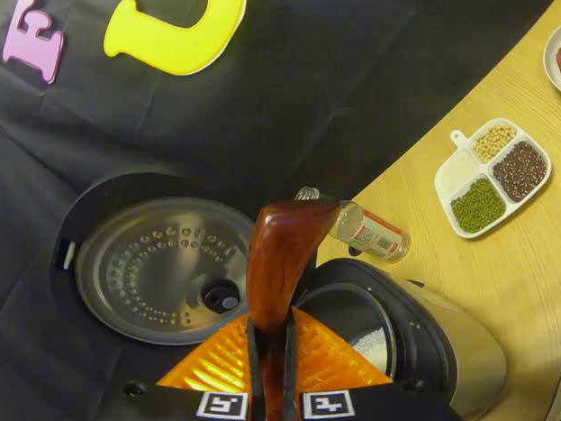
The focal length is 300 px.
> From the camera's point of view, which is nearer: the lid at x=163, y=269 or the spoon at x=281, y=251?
spoon
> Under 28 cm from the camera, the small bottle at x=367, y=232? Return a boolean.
False
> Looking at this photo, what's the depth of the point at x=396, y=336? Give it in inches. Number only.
6.6
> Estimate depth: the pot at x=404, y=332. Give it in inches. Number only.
6.5
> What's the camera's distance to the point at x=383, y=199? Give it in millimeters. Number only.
569
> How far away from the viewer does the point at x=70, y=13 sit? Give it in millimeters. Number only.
444
